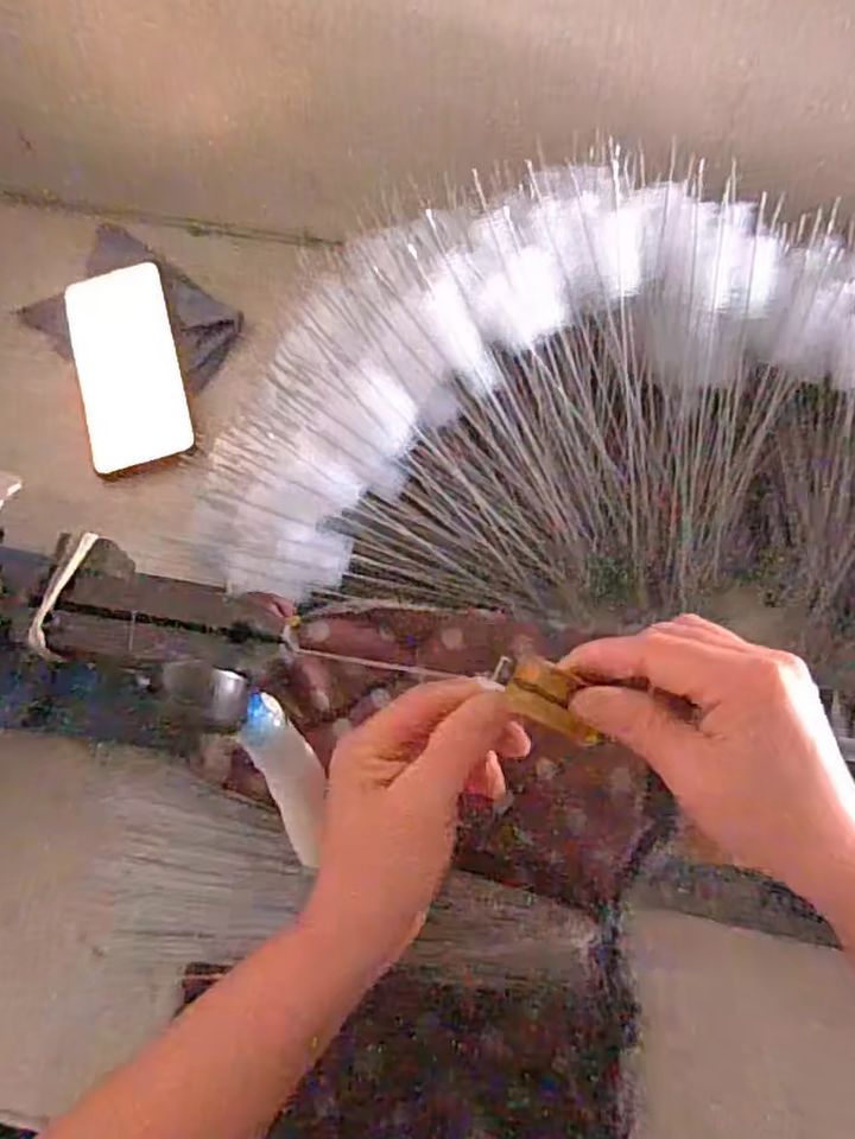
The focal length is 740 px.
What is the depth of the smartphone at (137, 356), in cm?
53.5
